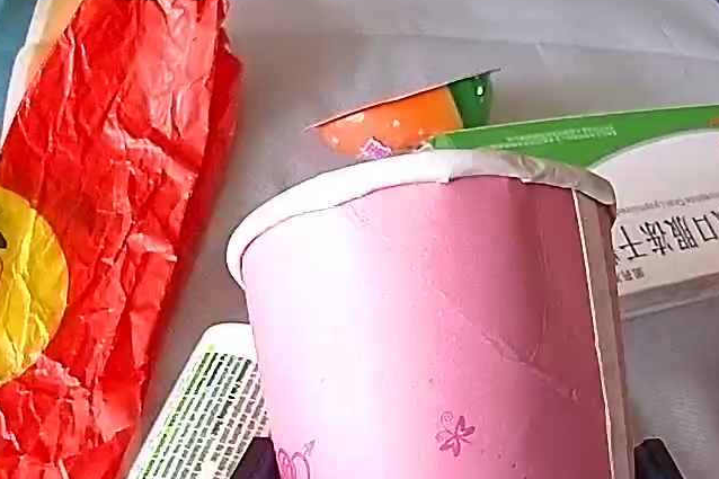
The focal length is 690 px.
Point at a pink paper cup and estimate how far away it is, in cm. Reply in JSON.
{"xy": [431, 300], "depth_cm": 9.1}
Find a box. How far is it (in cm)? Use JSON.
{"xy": [712, 209], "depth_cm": 23.4}
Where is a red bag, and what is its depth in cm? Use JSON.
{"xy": [18, 417], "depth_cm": 16.5}
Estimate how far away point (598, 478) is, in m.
0.096
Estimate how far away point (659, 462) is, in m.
0.105
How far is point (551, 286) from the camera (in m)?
0.097
